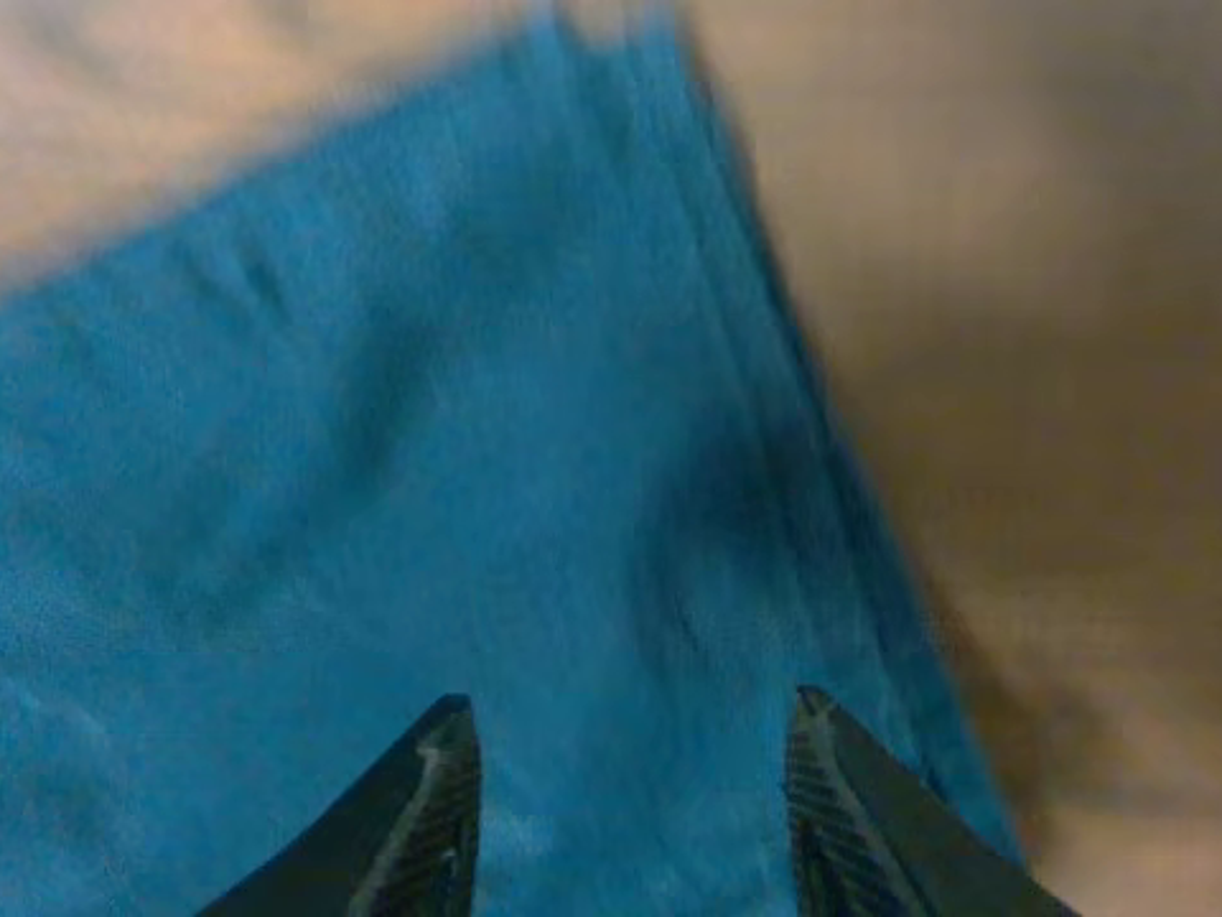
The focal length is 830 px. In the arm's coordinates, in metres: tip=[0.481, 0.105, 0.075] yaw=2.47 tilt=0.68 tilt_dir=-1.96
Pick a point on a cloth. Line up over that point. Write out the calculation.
Cloth: at (388, 449)
Going straight down, the gripper lands at: (713, 704)
Error right in the picture ≈ -0.077 m
Error up in the picture ≈ 0.058 m
Picture right, in the arm's axes = (cos(yaw), sin(yaw)) = (cos(2.47), sin(2.47)) = (-0.783, 0.622)
Picture up, in the arm's axes = (-sin(yaw), cos(yaw)) = (-0.622, -0.783)
Move = error right * picture right + error up * picture up = -0.077 * (-0.783, 0.622) + 0.058 * (-0.622, -0.783) = (0.024, -0.093) m
Goal = tip + move = (0.481, 0.105) + (0.024, -0.093) = (0.505, 0.012) m
Length of the move = sqrt(0.024^2 + (-0.093)^2) = 0.096 m
Lined up already (within 0.02 m)? 0.096 >= 0.02, so no
